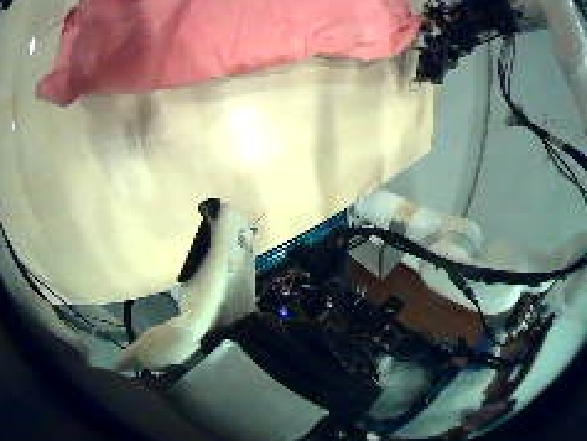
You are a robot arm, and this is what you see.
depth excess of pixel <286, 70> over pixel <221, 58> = 2.3 in
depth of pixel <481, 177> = 29.2 in
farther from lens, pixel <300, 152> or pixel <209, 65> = Pixel <300, 152>
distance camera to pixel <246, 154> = 9.8 in
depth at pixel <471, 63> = 16.4 in
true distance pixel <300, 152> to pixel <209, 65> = 7.4 in
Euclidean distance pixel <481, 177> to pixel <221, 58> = 50.5 in
